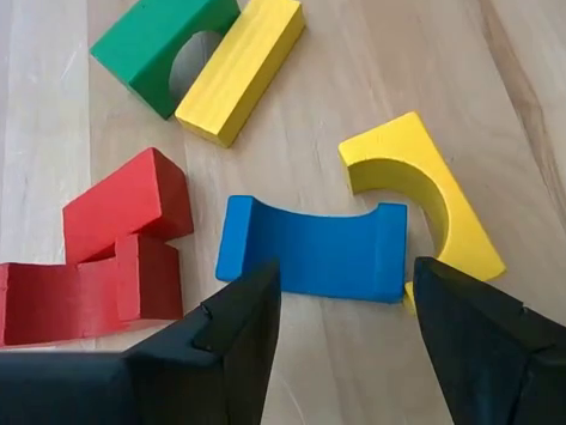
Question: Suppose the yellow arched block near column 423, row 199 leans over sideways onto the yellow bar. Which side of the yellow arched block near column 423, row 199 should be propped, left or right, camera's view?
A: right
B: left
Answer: B

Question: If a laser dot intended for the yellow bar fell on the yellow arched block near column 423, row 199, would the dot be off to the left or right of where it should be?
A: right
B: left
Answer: A

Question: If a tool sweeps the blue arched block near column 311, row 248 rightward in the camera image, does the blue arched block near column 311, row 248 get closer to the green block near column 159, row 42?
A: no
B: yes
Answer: A

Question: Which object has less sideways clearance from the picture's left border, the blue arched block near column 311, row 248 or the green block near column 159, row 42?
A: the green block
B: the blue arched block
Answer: A

